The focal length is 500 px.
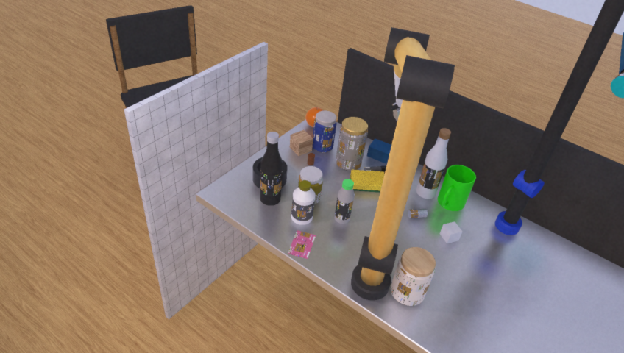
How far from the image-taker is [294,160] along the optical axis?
1591 millimetres

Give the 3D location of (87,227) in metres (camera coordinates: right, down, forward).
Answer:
(-1.112, 0.253, 2.483)

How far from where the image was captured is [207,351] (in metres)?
2.054

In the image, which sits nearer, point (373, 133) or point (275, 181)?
point (275, 181)

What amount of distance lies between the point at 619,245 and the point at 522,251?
382mm

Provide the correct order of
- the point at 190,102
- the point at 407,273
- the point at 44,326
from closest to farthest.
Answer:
the point at 407,273, the point at 190,102, the point at 44,326

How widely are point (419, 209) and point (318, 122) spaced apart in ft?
1.345

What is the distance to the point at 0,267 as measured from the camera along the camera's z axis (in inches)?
89.37

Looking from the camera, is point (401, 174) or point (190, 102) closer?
point (401, 174)

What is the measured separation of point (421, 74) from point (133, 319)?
179.7cm

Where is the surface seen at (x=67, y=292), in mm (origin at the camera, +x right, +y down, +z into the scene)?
(-1074, 509, 2203)

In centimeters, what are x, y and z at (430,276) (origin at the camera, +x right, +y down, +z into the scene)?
(27.1, 23.1, 115.4)

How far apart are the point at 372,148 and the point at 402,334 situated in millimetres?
638

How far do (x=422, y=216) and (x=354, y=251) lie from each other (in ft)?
0.796

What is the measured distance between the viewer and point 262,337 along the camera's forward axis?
2.118 meters

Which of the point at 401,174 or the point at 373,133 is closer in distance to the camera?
the point at 401,174

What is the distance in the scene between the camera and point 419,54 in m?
0.890

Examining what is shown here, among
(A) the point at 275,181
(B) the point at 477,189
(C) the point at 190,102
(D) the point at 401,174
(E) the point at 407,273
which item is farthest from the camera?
(B) the point at 477,189

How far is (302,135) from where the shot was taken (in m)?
1.606

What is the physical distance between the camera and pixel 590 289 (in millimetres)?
1306

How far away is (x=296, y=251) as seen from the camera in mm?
1318

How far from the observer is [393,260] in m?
1.140

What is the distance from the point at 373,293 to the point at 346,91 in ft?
3.016
